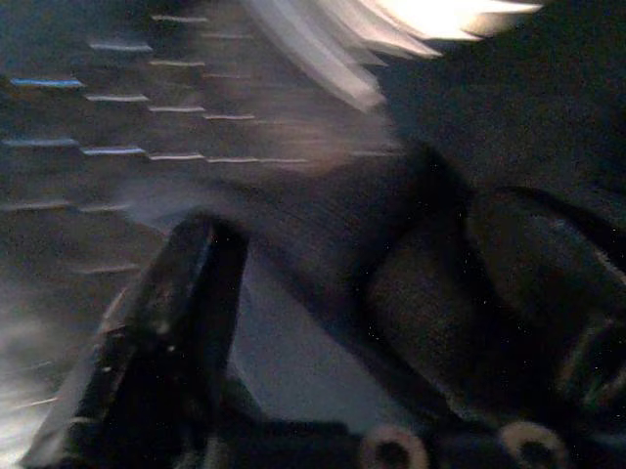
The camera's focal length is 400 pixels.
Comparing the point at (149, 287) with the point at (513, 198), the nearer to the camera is the point at (149, 287).
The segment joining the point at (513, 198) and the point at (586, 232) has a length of 1.6 centimeters.
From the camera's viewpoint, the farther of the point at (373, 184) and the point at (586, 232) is the point at (373, 184).
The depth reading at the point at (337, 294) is 9.4 centimeters.
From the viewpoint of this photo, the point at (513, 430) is 5.5 centimeters away.
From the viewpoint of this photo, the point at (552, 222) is 7.3 centimeters away.
